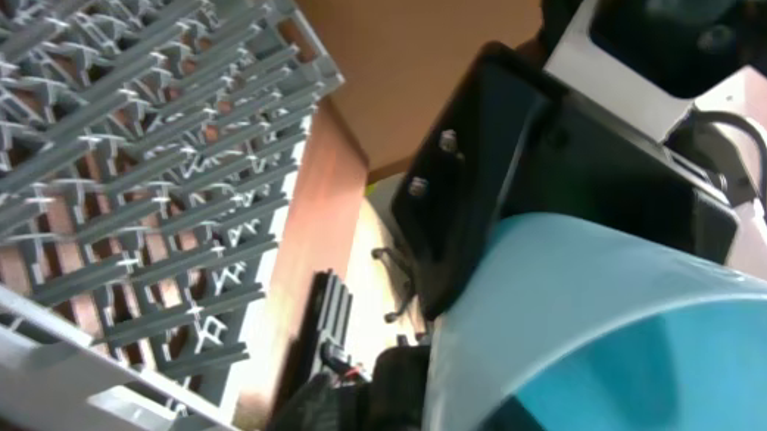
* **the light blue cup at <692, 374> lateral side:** right
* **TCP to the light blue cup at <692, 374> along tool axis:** 0.019 m
